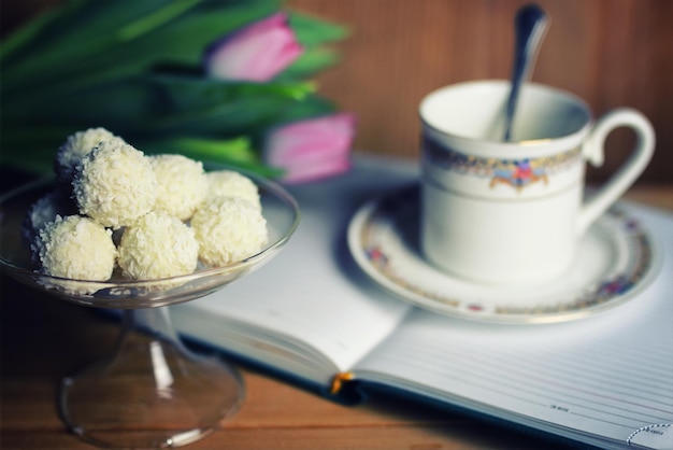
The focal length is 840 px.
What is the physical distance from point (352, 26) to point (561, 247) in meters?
0.37

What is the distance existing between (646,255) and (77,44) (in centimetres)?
48

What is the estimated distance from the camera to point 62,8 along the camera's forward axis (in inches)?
27.7

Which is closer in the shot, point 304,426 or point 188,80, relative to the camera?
point 304,426

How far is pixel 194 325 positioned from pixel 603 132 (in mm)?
319

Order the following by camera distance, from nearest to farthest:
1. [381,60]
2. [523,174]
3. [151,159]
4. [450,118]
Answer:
[151,159] < [523,174] < [450,118] < [381,60]

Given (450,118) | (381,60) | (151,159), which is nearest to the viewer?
(151,159)

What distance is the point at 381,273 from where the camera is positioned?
0.59 m

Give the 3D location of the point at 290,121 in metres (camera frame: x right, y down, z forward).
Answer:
(-0.04, -0.08, 0.67)

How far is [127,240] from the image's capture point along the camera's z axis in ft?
1.42

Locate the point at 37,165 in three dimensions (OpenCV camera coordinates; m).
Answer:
(-0.24, -0.05, 0.67)

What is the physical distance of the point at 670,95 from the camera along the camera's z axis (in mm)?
846

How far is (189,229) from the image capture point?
44cm

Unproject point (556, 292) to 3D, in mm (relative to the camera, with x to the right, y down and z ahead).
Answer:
(152, 47, 579)

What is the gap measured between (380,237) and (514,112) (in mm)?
140

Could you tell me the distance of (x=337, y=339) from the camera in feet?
1.77

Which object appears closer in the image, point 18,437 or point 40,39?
point 18,437

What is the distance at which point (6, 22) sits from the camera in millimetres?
856

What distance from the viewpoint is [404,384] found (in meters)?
0.50

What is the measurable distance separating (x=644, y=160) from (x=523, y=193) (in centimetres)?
12

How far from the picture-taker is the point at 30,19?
85 cm

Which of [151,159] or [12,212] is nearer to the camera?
[151,159]

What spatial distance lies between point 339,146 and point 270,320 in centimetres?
17
